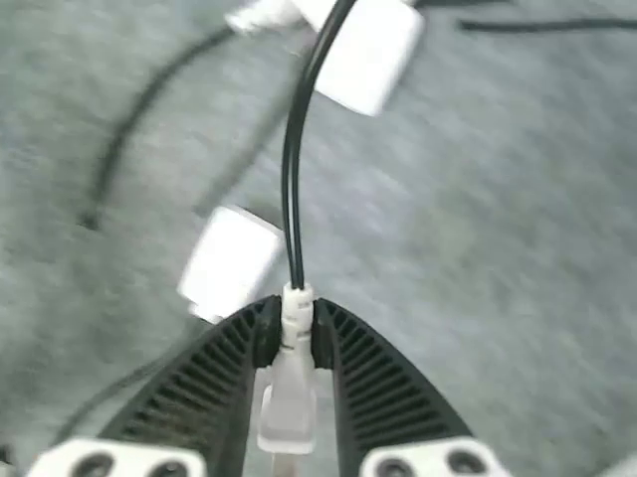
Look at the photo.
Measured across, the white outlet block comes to 4 cm.
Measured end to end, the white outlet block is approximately 6 cm.
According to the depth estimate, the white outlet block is 23 cm from the camera.
